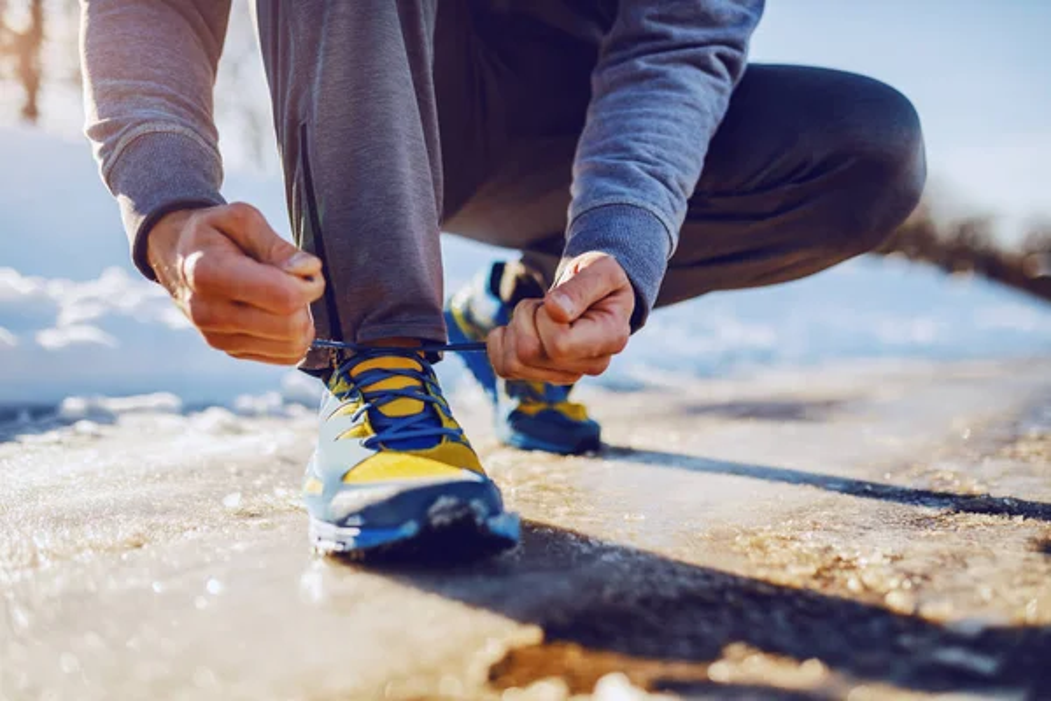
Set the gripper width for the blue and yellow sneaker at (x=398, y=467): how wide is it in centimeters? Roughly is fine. 10 centimeters
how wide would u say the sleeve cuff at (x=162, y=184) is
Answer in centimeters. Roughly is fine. 7 centimeters
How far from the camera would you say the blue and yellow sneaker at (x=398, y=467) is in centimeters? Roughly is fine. 61 centimeters
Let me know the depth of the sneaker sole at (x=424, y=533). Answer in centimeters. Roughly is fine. 59 centimeters
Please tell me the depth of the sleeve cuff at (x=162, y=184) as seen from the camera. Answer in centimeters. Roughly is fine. 63 centimeters
